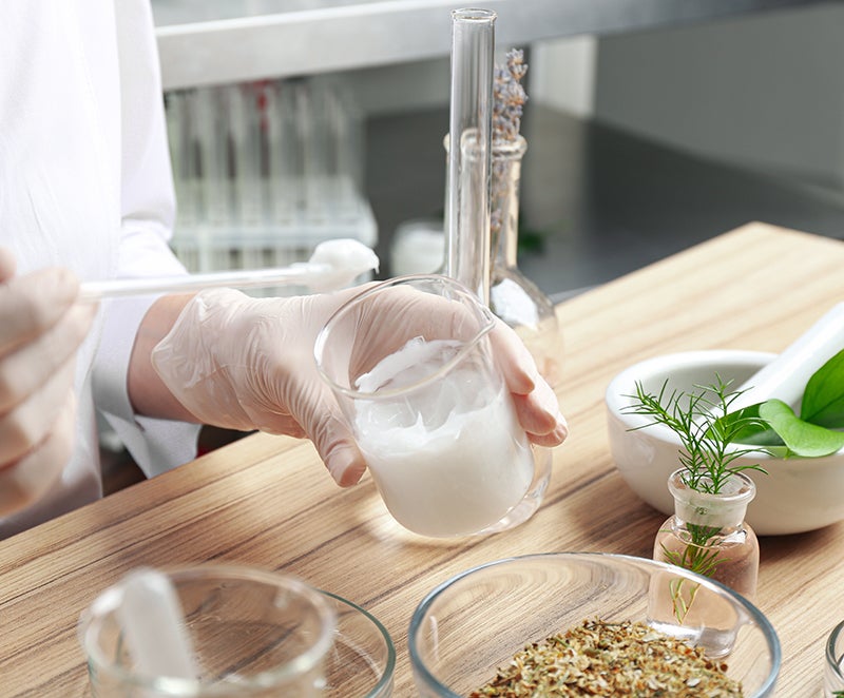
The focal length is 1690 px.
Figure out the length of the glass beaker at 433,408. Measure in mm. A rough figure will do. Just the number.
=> 92
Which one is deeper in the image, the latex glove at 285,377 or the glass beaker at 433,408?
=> latex glove
